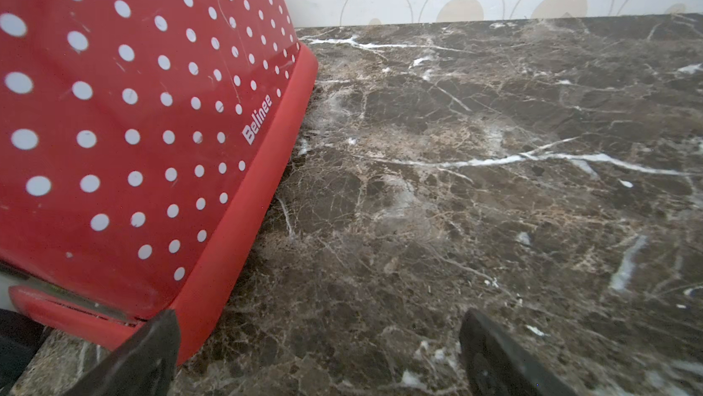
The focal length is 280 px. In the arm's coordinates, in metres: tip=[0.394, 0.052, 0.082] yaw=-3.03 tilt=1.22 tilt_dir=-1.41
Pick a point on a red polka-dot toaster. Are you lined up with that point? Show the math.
Red polka-dot toaster: at (118, 66)
Going straight down, the gripper lands at: (341, 366)
Error right in the picture ~ -0.074 m
Error up in the picture ~ 0.081 m
Picture right, in the arm's axes = (cos(yaw), sin(yaw)) = (cos(-3.03), sin(-3.03)) = (-0.994, -0.111)
Picture up, in the arm's axes = (-sin(yaw), cos(yaw)) = (0.111, -0.994)
Move = error right * picture right + error up * picture up = -0.074 * (-0.994, -0.111) + 0.081 * (0.111, -0.994) = (0.083, -0.072) m
New position = tip + move = (0.394, 0.052) + (0.083, -0.072) = (0.477, -0.020) m
Length of the move = sqrt(0.083**2 + (-0.072)**2) = 0.110 m
Lined up (within 0.02 m)? 0.110 >= 0.02, so no
